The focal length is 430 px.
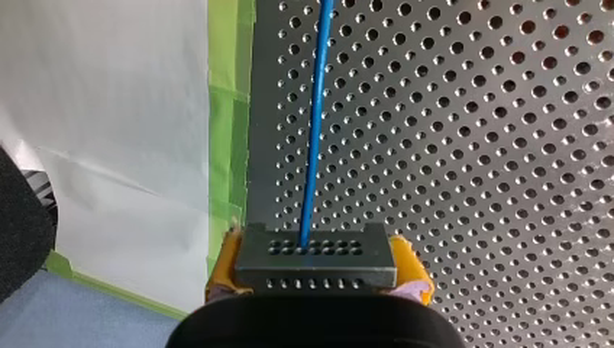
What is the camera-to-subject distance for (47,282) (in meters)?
0.71

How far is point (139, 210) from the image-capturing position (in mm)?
532

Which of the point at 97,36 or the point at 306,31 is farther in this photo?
the point at 97,36

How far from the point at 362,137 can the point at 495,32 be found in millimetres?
125

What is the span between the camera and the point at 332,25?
32.5 centimetres

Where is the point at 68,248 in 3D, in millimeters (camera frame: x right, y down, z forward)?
(-351, 91, 640)

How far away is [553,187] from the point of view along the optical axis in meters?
0.33

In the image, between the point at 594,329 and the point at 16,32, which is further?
the point at 16,32

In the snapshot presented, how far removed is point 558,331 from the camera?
0.40 meters

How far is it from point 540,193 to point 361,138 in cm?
14.6

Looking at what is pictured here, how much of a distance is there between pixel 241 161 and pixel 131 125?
13.5 cm

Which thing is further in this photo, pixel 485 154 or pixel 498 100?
pixel 485 154

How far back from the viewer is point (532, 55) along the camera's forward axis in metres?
0.29

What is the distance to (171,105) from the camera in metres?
0.42

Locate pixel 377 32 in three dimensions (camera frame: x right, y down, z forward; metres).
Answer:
(0.050, -0.112, 0.319)

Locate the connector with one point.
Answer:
[316,254]

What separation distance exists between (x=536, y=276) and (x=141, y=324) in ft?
1.83

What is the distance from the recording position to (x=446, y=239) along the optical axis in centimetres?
39.2
